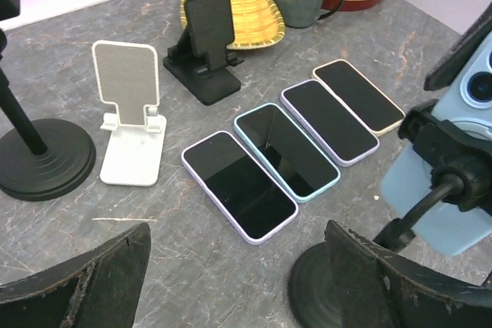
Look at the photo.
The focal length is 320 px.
How far is it from the fingertips to the light blue phone located at (291, 158)?
[A] 0.279 metres [B] 0.130 metres [C] 0.602 metres
[A] 0.279 metres
Where is the phone stand located at (212, 11) left-right relative to the gripper fingers, and how far?
[A] right: 0.033 metres [B] left: 0.033 metres
[B] left: 0.033 metres
how much further forward from the jaw tips to the phone stand located at (212, 11)
[A] 0.337 metres [B] 0.175 metres
[A] 0.337 metres
